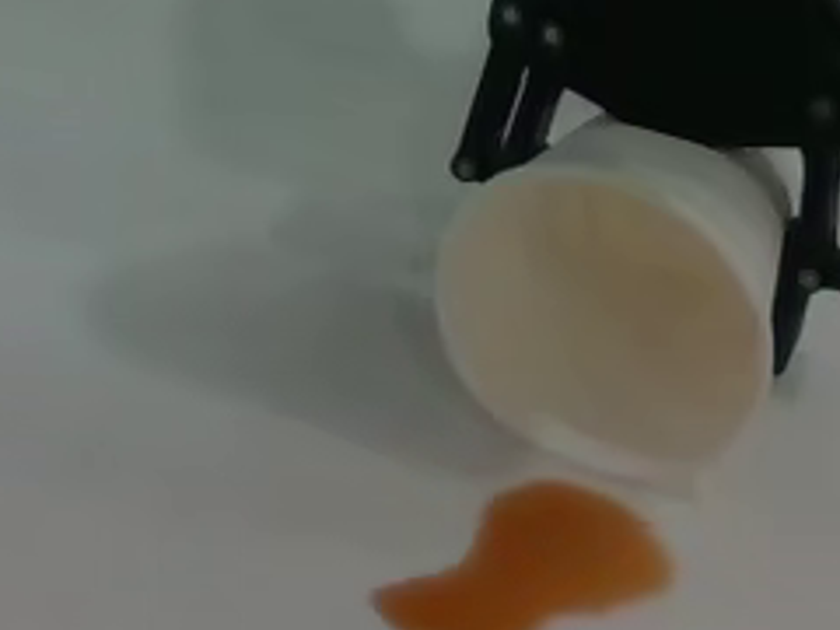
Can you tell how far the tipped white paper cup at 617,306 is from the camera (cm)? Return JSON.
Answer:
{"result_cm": 43.3}
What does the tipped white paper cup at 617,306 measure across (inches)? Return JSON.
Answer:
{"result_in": 2.7}
